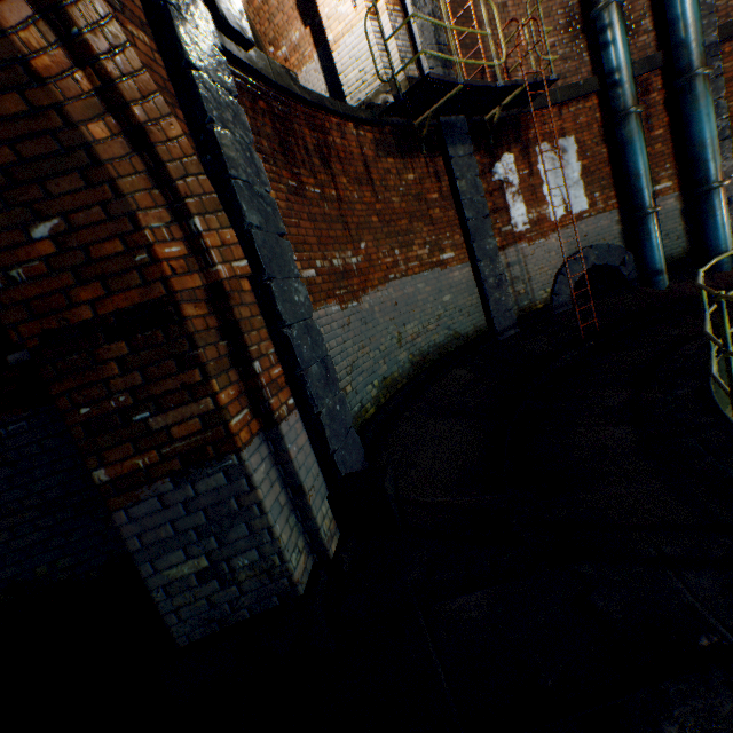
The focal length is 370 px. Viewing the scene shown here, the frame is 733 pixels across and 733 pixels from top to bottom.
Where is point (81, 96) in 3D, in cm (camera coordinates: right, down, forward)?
(-136, -129, 175)

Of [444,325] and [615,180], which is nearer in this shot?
[444,325]

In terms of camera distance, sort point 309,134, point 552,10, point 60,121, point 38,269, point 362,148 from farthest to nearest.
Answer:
point 552,10 > point 362,148 > point 309,134 > point 38,269 > point 60,121

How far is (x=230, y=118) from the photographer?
2.94 meters

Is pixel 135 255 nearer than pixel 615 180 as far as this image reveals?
Yes

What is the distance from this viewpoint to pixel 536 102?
24.9 feet

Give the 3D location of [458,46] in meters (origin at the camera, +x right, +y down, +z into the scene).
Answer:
(1.61, -5.59, 6.40)

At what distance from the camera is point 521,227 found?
786cm

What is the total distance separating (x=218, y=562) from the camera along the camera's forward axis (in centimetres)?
234

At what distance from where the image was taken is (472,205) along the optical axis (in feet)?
23.1

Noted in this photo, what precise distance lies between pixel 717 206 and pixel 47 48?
10617mm

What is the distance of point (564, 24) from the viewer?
755cm

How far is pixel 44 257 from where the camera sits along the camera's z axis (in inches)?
74.7

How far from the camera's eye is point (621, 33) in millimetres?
7117

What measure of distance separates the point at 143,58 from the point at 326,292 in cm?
244

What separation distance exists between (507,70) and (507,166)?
1874 mm

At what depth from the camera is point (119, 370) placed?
2.10 m

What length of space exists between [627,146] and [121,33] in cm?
917

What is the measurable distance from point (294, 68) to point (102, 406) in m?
8.74

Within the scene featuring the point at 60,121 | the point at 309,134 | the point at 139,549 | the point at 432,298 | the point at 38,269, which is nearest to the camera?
the point at 60,121

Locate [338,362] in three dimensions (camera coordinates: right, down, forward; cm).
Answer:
(-32, -5, 419)

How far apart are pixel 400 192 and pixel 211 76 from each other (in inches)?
153

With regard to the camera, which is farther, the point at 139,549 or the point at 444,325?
the point at 444,325
